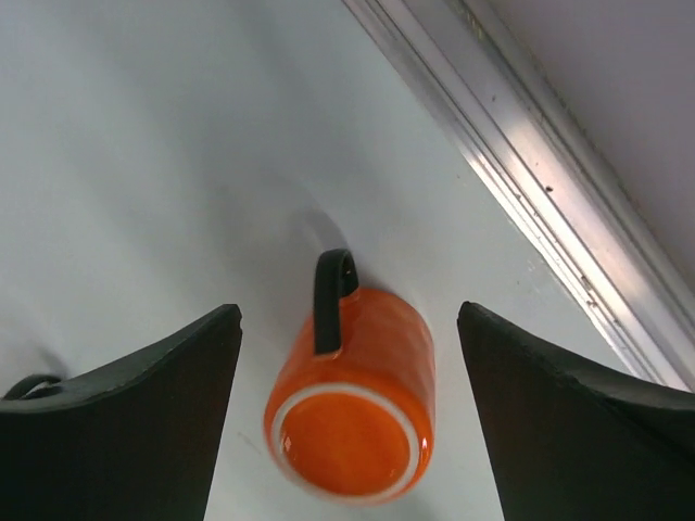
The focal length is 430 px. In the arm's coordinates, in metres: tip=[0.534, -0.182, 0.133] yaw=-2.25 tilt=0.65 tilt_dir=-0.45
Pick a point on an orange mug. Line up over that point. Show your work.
Orange mug: pixel (349, 422)
Spot straight below the gripper: (382, 245)
Offset right in the picture: about -0.005 m
Offset up in the picture: about -0.065 m
Picture right, in the arm's axes = (cos(yaw), sin(yaw)) = (cos(-2.25), sin(-2.25)) = (-0.628, -0.778)
Picture up, in the arm's axes = (-sin(yaw), cos(yaw)) = (0.778, -0.628)
Move = offset right * picture right + offset up * picture up = -0.005 * (-0.628, -0.778) + (-0.065) * (0.778, -0.628) = (-0.047, 0.045) m
New position = tip + move = (0.534, -0.182) + (-0.047, 0.045) = (0.487, -0.137) m
Distance to move = sqrt((-0.047)^2 + 0.045^2) = 0.065 m
Lined up already (within 0.02 m)? 0.065 >= 0.02, so no
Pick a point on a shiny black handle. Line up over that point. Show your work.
Shiny black handle: pixel (337, 281)
Spot straight below the gripper: (382, 245)
Offset right in the picture: about -0.017 m
Offset up in the picture: about -0.007 m
Picture right, in the arm's axes = (cos(yaw), sin(yaw)) = (cos(-2.25), sin(-2.25)) = (-0.628, -0.778)
Picture up, in the arm's axes = (-sin(yaw), cos(yaw)) = (0.778, -0.628)
Move = offset right * picture right + offset up * picture up = -0.017 * (-0.628, -0.778) + (-0.007) * (0.778, -0.628) = (0.005, 0.018) m
New position = tip + move = (0.534, -0.182) + (0.005, 0.018) = (0.539, -0.164) m
Distance to move = sqrt(0.005^2 + 0.018^2) = 0.019 m
Lined up already (within 0.02 m)? 0.019 < 0.02, so yes
